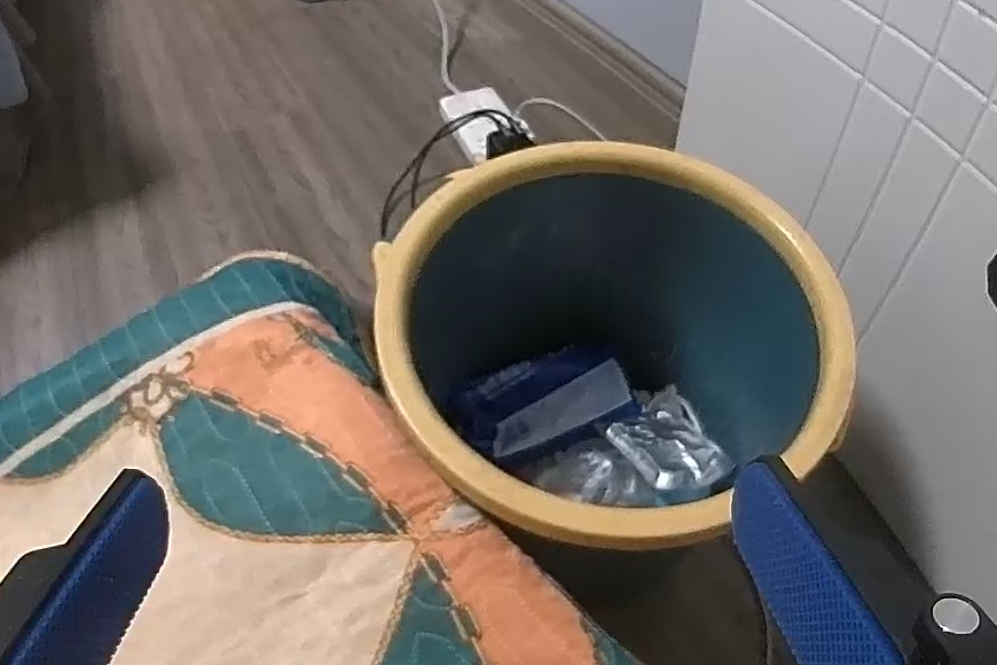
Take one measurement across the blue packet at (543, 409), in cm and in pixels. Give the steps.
True size ~ 7.0 cm
Opposite edges: (522, 362), (561, 449)
Size in pixels = sqrt((561 - 522)**2 + (449 - 362)**2) = 95 px
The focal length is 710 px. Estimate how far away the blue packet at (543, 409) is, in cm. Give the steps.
Distance from the camera = focal length * true size / size in pixels = 710 * 7.0 / 95 = 52.3 cm
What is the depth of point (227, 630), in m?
0.280
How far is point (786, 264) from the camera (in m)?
0.387
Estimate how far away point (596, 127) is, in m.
0.884
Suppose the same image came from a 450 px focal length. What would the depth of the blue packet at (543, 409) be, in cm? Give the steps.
Distance from the camera = focal length * true size / size in pixels = 450 * 7.0 / 95 = 33.2 cm
